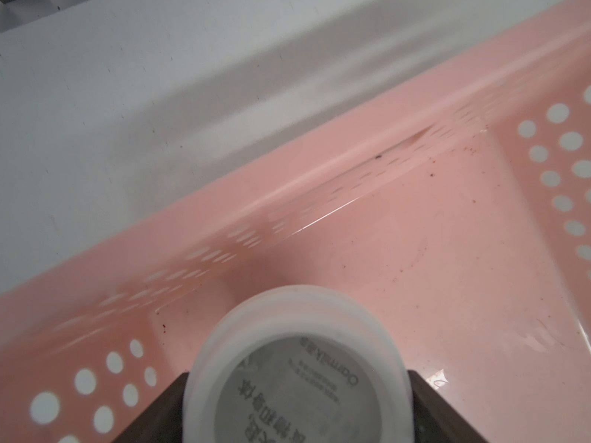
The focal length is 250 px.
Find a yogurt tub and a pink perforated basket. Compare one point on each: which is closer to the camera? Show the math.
Yogurt tub: at (340, 389), depth ≈ 8.4 cm
Pink perforated basket: at (444, 205), depth ≈ 15.6 cm
Compare the depths: 8.4 < 15.6
Answer: yogurt tub
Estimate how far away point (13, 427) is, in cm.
7.1
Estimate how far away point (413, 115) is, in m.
0.08
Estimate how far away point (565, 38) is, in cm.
8.0
